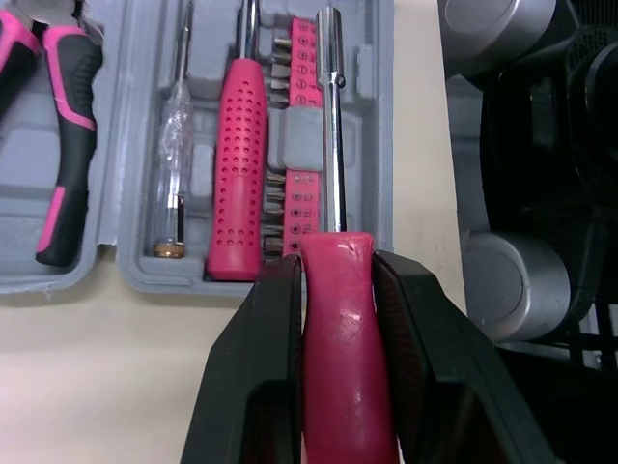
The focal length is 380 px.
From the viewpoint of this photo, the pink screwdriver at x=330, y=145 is 11 cm away.
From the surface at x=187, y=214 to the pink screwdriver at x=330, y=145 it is 9 cm.
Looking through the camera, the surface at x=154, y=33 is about 17 cm away.
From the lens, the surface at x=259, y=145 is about 17 cm away.
